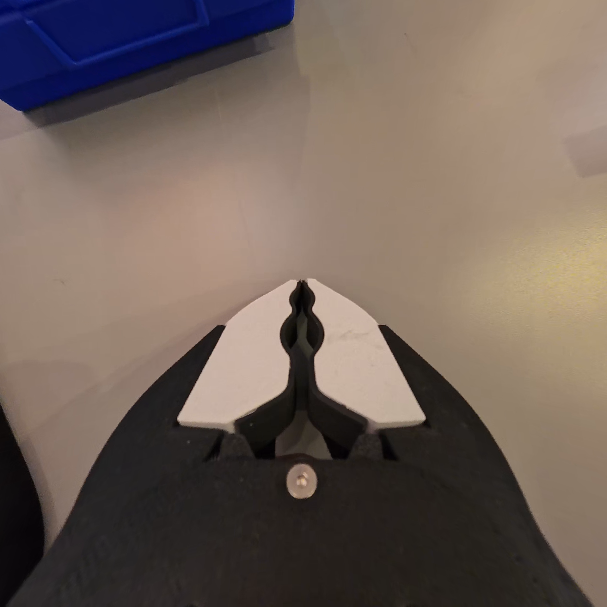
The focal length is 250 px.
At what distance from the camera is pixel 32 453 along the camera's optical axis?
0.449 ft

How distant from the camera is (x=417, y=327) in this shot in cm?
14.1

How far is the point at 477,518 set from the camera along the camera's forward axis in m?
0.04

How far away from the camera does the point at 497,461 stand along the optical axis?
0.06m

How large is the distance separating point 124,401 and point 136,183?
0.13 metres

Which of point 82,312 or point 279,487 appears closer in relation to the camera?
point 279,487

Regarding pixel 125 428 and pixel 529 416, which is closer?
pixel 125 428

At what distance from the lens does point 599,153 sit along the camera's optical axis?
151 mm

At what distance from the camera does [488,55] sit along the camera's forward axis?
161mm

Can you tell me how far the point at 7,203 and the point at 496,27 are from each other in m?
0.33

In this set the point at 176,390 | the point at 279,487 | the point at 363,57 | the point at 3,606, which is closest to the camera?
the point at 279,487

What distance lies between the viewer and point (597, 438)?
131mm

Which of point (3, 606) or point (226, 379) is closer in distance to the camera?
point (226, 379)

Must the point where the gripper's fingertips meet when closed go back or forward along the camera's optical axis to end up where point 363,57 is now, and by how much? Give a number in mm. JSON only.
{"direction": "forward", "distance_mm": 20}

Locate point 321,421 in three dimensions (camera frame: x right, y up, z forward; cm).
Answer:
(0.5, -3.4, 7.2)

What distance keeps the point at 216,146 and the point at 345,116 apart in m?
0.08

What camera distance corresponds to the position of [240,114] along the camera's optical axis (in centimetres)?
16.1

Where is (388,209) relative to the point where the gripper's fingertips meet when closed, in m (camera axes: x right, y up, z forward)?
(0.050, 0.045, 0.008)

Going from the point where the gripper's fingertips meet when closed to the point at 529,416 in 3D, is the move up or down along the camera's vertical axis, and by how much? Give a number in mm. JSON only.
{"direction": "down", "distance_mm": 70}

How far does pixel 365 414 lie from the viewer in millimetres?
65

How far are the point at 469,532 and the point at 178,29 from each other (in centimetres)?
22.8

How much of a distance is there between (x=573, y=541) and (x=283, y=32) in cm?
33.1

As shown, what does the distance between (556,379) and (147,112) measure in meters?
0.29

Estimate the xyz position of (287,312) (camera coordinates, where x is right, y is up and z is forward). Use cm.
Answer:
(-0.6, -0.3, 10.1)

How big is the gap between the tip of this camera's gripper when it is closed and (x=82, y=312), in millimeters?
128

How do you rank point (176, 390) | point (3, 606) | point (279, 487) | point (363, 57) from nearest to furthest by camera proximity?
point (279, 487), point (176, 390), point (3, 606), point (363, 57)

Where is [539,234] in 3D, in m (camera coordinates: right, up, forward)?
(0.135, 0.040, 0.146)
